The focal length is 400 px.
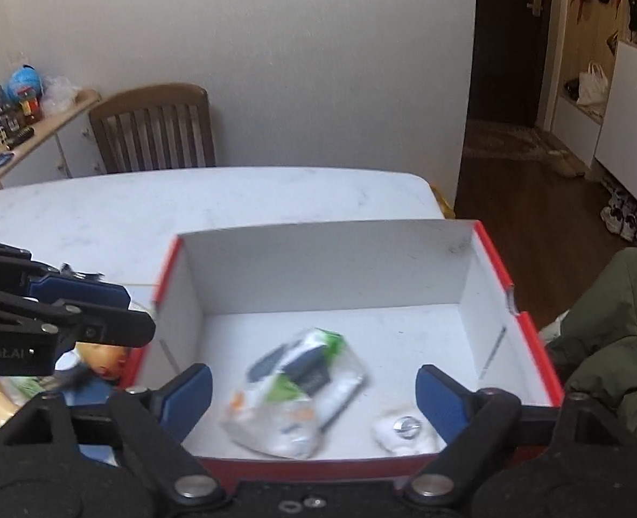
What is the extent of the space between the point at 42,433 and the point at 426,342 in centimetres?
35.9

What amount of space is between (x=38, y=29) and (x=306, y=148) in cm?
116.1

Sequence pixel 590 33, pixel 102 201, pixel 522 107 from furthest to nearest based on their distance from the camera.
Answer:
pixel 522 107 → pixel 590 33 → pixel 102 201

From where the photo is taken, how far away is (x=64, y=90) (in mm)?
1136

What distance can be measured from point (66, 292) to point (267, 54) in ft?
3.986

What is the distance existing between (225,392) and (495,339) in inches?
9.61

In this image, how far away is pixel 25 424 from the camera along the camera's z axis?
6.5cm

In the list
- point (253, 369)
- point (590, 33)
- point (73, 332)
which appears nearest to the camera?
point (73, 332)

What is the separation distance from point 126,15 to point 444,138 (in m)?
1.200

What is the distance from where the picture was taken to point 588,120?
2123 millimetres

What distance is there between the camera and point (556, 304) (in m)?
1.436

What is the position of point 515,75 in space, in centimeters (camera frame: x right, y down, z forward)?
(149.2, -141.3, 256.8)

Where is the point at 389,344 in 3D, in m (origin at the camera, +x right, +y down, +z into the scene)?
(0.070, 0.083, 0.384)

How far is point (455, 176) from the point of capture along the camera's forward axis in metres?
1.434

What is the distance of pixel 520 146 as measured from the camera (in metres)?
2.558

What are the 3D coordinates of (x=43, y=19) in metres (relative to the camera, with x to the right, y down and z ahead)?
(-1.007, -0.900, 1.019)

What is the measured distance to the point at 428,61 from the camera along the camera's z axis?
117.0cm

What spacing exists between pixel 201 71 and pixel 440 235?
1.166m

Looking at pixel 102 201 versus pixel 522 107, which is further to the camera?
pixel 522 107

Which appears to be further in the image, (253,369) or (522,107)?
(522,107)

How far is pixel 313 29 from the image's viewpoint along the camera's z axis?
44.32 inches

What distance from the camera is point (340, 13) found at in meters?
1.089

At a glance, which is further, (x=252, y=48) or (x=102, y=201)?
(x=252, y=48)
